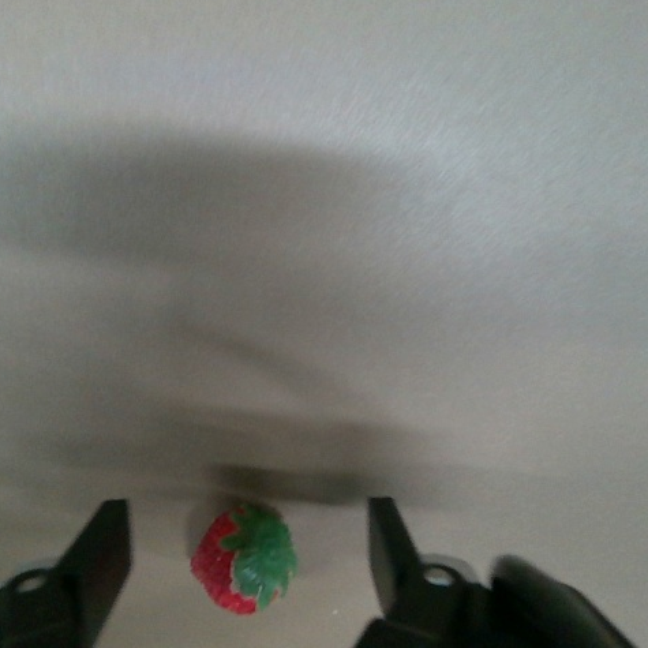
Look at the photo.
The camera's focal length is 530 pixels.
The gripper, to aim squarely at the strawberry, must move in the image down.
